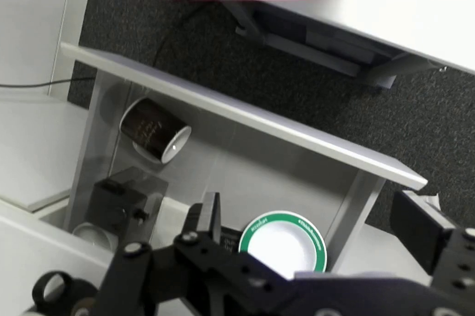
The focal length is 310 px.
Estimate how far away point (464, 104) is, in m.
1.170
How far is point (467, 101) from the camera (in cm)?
116.7
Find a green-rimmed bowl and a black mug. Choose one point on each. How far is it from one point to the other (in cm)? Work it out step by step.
Green-rimmed bowl: pixel (283, 243), depth ≈ 63.8 cm
Black mug: pixel (72, 292), depth ≈ 47.8 cm
Gap across the image ≈ 34.4 cm
Depth gap = 63.8 - 47.8 = 16.0 cm
Distance = sqrt(gap across the image^2 + depth gap^2) = sqrt(34.4^2 + 16.0^2) = 37.9 cm
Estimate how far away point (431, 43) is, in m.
0.484
